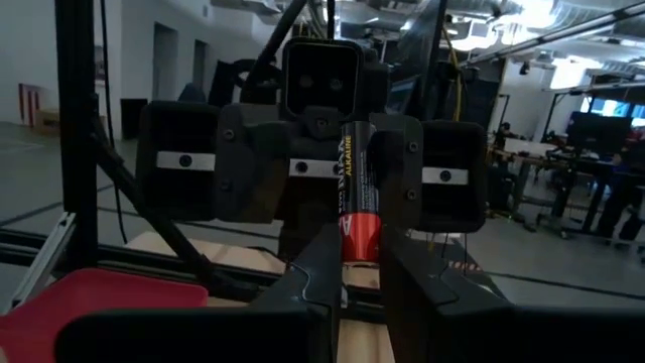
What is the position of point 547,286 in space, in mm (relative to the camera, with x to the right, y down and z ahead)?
(1760, 823, 2567)

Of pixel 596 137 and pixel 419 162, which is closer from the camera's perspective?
pixel 419 162

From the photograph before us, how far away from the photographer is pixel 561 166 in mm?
3851

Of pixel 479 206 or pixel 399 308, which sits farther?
pixel 479 206

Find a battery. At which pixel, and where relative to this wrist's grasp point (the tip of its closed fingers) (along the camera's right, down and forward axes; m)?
(360, 182), offset (0.001, -0.019, 0.000)

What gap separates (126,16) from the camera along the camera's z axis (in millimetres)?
4243

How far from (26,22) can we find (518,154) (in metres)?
6.373

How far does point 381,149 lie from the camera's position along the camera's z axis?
0.114 m

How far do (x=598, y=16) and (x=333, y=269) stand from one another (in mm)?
5036

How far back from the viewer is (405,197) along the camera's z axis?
170mm

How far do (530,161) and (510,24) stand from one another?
1.885 meters

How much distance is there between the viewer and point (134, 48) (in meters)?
4.431

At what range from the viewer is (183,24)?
4881 millimetres

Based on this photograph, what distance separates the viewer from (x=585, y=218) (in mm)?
3962

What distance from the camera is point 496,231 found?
3.688 meters

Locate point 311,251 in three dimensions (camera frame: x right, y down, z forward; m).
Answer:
(-0.004, 0.017, 0.083)

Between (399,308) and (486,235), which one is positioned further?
(486,235)

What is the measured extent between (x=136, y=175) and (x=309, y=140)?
0.096 metres
